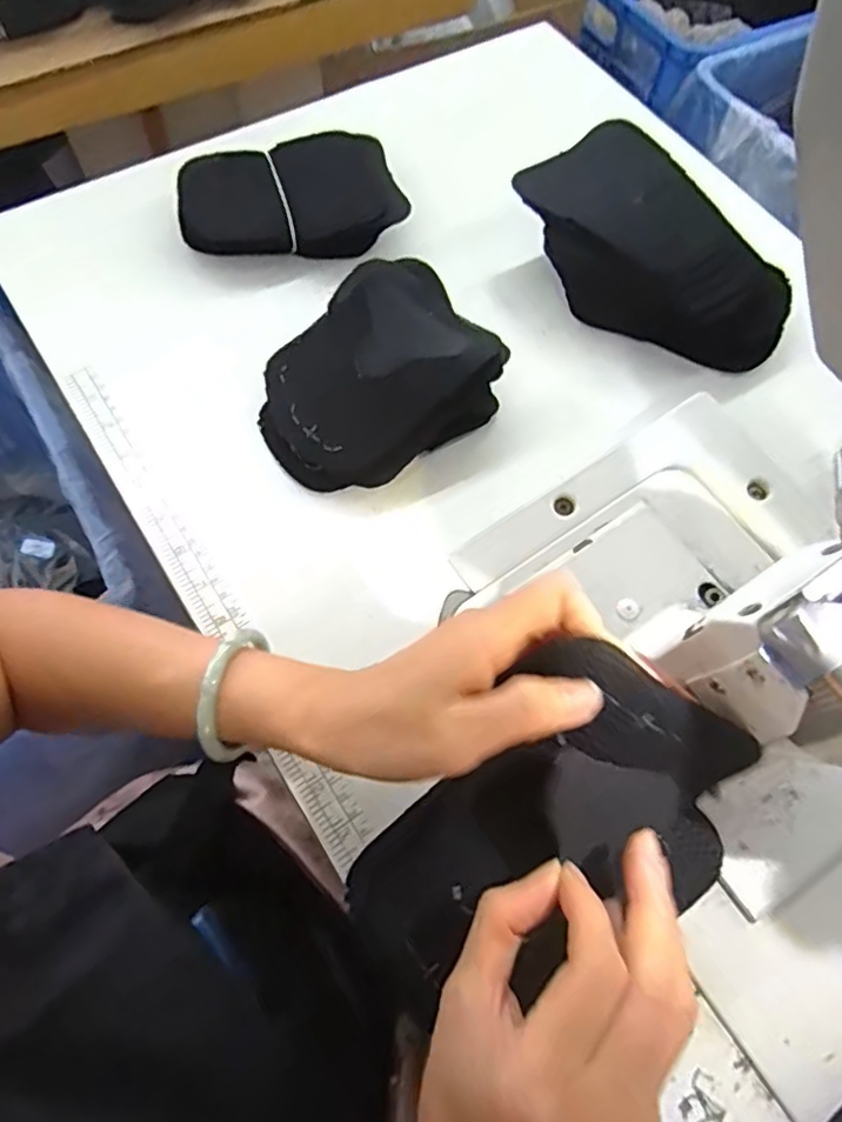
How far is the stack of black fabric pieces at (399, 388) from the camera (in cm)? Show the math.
Endpoints: (289, 476), (457, 313)
True size: about 14.5 cm
Size in the image = sqrt((457 - 289)^2 + (476 - 313)^2) = 234 px
Focal length: about 680 px
Distance = focal length * true size / size in the image = 680 * 14.5 / 234 = 42.1 cm
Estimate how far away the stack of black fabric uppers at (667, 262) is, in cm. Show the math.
Endpoints: (549, 158), (755, 369)
True size: about 20.4 cm
Size in the image = sqrt((755 - 549)^2 + (369 - 158)^2) = 295 px
Distance = focal length * true size / size in the image = 680 * 20.4 / 295 = 47.0 cm
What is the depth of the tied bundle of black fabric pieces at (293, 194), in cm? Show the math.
Endpoints: (177, 203), (410, 203)
True size: about 16.8 cm
Size in the image = 410 - 177 = 233 px
Distance = focal length * true size / size in the image = 680 * 16.8 / 233 = 49.0 cm
